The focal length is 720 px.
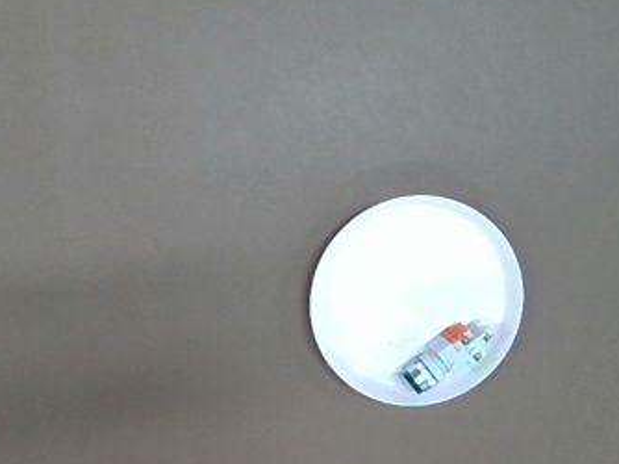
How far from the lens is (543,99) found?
2.118 feet

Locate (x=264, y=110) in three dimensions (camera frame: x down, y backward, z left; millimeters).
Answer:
(-101, -619, 40)

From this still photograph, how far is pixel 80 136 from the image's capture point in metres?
0.602

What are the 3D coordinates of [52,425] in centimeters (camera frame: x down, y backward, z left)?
(17.6, -61.8, 23.4)

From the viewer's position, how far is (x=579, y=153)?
0.653 metres

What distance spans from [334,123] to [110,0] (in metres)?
0.212

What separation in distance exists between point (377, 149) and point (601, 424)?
0.327 m

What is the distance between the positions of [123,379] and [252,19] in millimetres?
329

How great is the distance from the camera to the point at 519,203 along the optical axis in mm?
651

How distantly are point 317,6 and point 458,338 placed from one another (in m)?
0.304

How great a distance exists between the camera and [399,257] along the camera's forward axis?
0.637 m

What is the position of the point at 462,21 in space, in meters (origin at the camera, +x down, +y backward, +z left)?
(-0.172, -0.632, -0.124)

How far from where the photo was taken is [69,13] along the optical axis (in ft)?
1.947

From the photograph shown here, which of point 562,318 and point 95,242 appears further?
point 562,318

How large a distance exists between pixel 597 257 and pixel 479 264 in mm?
106

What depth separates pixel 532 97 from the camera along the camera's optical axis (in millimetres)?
644

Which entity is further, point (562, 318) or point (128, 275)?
point (562, 318)

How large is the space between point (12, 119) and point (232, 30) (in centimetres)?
20.0

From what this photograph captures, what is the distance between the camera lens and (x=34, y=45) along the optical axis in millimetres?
592

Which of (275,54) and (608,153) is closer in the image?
(275,54)

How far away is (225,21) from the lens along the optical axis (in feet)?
1.999
